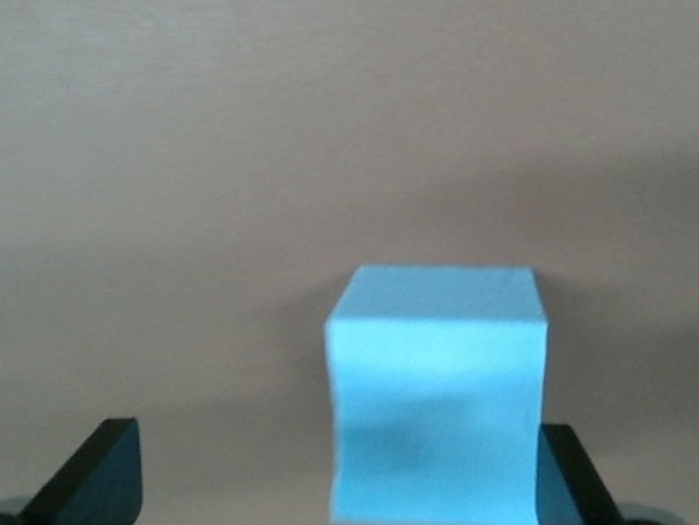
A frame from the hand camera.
The side of the gripper that the blue block @ (x=437, y=395) is on is the right.
The camera sees the blue block @ (x=437, y=395) at a depth of 187 mm.
In the wrist view, the vertical jog that puts the tool tip in line with the blue block @ (x=437, y=395) is 1 mm up.
